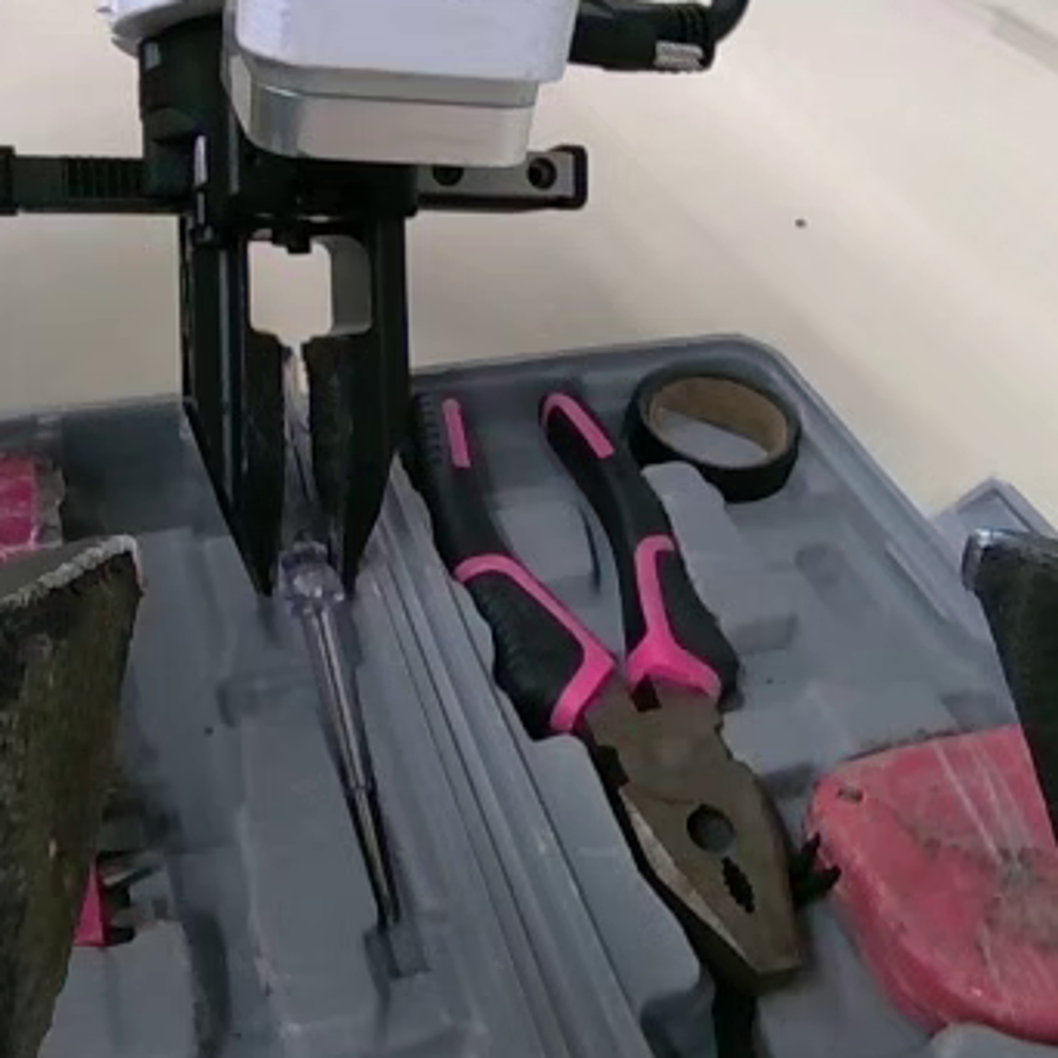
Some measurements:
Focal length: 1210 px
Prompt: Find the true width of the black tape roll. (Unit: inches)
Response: 1.7

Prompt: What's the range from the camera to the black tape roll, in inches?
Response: 12.5

